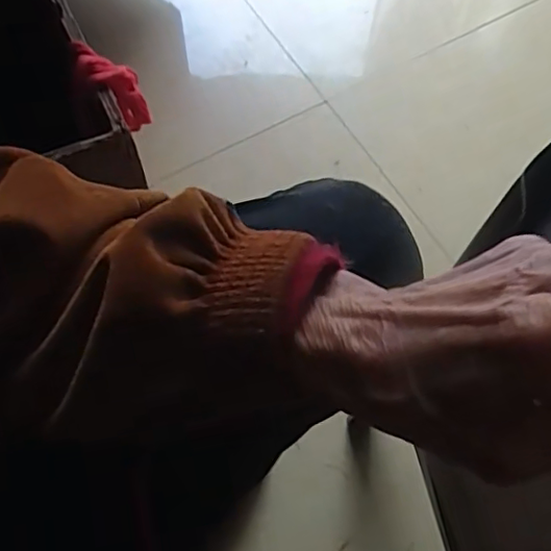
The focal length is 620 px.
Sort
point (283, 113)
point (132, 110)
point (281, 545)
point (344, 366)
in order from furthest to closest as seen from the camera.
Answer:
point (283, 113) > point (281, 545) > point (132, 110) > point (344, 366)

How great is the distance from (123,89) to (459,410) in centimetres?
41.0

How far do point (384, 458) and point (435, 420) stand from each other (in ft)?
1.79

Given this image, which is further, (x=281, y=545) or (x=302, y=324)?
(x=281, y=545)

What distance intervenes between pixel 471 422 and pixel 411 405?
17 millimetres

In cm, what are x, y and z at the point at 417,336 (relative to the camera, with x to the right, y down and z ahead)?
(4.3, 1.9, 18.9)

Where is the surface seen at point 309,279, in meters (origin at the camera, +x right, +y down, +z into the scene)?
(0.012, 0.001, 0.213)

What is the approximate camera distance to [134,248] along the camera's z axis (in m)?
0.21

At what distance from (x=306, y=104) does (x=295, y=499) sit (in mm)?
558

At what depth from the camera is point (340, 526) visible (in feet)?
2.20

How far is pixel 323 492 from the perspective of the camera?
0.68 meters

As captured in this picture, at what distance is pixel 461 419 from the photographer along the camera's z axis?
0.18 metres

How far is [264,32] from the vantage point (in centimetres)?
94.2

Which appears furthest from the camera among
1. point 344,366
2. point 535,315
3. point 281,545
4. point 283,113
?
point 283,113

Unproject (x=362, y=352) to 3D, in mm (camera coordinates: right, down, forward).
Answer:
(28, 24, 198)

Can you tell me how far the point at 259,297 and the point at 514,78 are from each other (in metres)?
0.90

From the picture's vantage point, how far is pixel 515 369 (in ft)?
0.55

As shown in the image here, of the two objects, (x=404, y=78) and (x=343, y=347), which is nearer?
(x=343, y=347)

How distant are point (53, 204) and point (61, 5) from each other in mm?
368

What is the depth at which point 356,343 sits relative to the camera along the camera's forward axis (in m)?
0.20

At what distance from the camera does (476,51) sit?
98.7cm

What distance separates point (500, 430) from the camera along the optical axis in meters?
0.18

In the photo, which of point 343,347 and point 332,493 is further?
point 332,493
